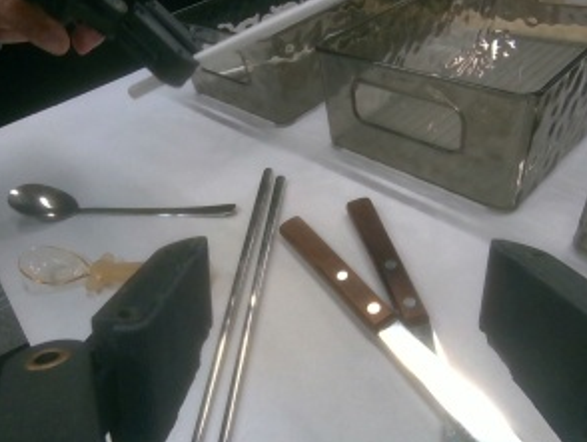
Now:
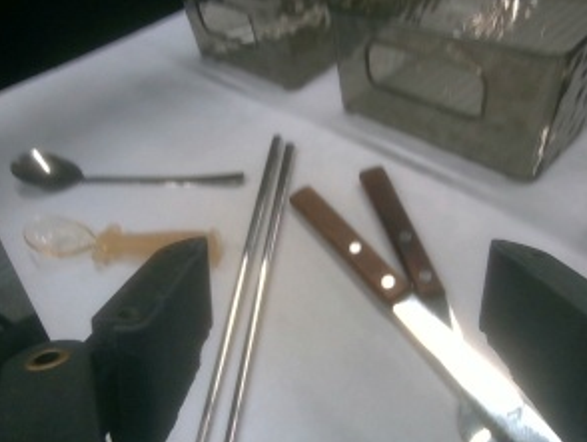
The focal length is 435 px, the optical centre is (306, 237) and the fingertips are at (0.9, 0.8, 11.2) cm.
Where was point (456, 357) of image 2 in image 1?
[439, 380]
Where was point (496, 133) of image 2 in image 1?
[476, 165]
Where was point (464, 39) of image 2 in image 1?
[444, 78]
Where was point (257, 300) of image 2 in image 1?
[247, 326]
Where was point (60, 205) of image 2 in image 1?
[56, 235]
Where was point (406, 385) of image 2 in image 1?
[391, 408]
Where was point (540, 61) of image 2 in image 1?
[512, 99]
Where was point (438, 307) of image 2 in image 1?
[422, 332]
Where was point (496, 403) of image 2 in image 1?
[478, 424]
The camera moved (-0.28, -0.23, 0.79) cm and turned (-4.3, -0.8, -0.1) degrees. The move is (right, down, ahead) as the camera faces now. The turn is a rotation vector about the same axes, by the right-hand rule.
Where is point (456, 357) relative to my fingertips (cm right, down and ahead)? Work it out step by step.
Match in image 1: (439, 380)
Lens distortion: small
Corrected for the turn = (439, 380) rotated by (4.3, 0.8, 0.1) degrees = (443, 345)
Parallax in x = 443 - 456 = -13 px
Pixels from centre = 443 - 306 = 137 px
Depth = (focal length · move right - pixels from centre · move ahead) / parallax = (435 · (-0.28) - 137 · 0.79) / (-13) = (-121.8 - 108.23) / (-13) = -230.03 / (-13) = 17.7 cm
Right of the camera = (x - centre x) · depth / focal length = (456 - 306) · 17.7 / 435 = 6.1 cm
Down from the camera = (y - centre y) · depth / focal length = (357 - 237) · 17.7 / 435 = 4.9 cm
From the fingertips = (right, down, depth) - fingertips = (6.1, 4.9, 17.7) - (0.9, 0.8, 11.2) = (5.2, 4.1, 6.5) cm
Between the fingers? no
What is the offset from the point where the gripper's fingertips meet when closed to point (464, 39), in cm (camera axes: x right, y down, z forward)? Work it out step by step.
Match in image 1: (444, 78)
Lens distortion: small
Corrected for the turn = (444, 78) rotated by (4.3, 0.8, 0.1) degrees = (455, 39)
Parallax in x = 455 - 464 = -9 px, too small to triangulate
Estimated depth ≈ 21.6 cm
Right of the camera ≈ 7.9 cm
Down from the camera ≈ -10.0 cm
From the fingertips = (right, down, depth) - fingertips = (7.9, -10.0, 21.6) - (0.9, 0.8, 11.2) = (7.0, -10.8, 10.4) cm
Between the fingers? no
